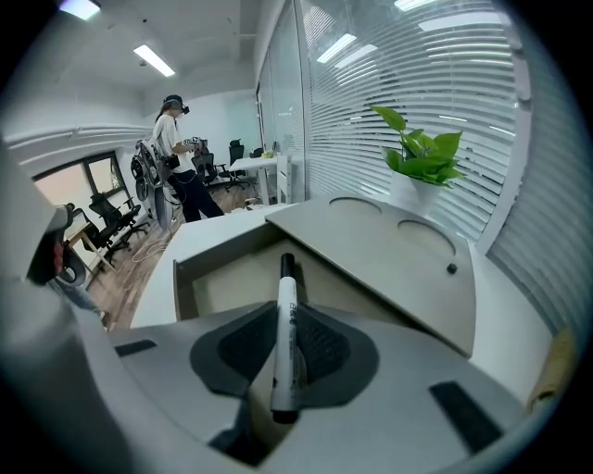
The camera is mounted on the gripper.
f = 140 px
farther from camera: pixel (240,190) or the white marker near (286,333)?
pixel (240,190)

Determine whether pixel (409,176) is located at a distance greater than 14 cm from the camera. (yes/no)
Yes

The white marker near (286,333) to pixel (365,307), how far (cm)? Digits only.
7.7

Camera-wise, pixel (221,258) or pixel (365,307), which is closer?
pixel (365,307)

